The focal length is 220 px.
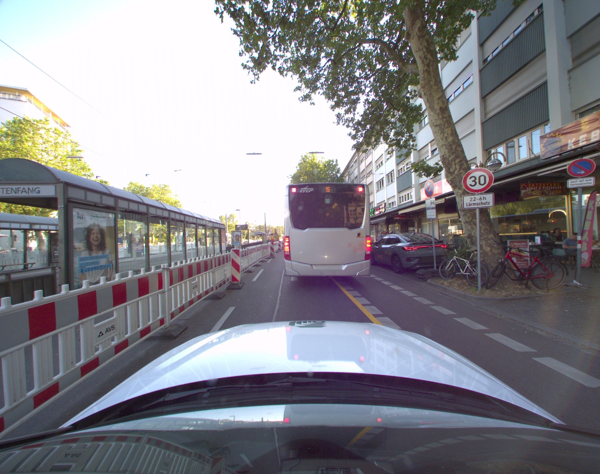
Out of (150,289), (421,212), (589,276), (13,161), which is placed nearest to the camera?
(150,289)

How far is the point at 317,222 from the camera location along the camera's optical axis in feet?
21.0

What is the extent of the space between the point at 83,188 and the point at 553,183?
1476cm

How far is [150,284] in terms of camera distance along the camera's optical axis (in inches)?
129

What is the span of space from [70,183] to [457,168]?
911 centimetres

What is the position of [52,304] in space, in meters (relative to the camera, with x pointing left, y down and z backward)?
(4.77, 1.29, -4.25)

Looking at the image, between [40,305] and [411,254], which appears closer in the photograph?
[40,305]

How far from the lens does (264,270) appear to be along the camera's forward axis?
10.4 metres

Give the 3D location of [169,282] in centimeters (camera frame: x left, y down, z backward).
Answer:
(222, 75, -370)

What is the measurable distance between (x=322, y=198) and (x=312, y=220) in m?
0.68

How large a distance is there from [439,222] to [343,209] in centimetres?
1354

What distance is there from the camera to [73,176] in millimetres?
5040

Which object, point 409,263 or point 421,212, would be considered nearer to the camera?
point 409,263

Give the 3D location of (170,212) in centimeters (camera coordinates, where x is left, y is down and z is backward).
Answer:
(523, -91, -879)

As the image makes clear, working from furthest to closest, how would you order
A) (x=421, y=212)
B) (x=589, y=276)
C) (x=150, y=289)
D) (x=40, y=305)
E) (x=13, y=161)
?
1. (x=421, y=212)
2. (x=589, y=276)
3. (x=13, y=161)
4. (x=40, y=305)
5. (x=150, y=289)

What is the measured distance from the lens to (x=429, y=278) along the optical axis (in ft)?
23.7

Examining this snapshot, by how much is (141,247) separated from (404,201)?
2234 centimetres

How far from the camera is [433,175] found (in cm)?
703

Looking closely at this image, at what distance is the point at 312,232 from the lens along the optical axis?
6.41m

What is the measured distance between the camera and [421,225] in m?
19.3

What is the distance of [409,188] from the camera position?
20.6 meters

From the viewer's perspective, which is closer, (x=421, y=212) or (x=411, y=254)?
(x=411, y=254)

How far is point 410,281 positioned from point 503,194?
8.17 metres
